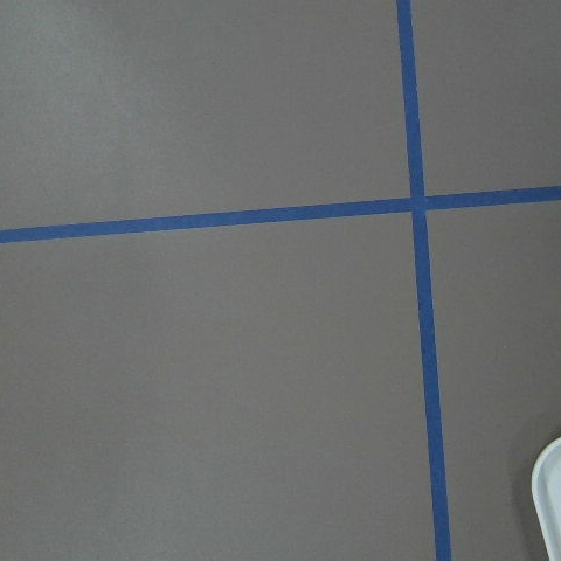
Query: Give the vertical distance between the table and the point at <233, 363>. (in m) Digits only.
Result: 0.000
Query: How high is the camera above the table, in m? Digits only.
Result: 0.375
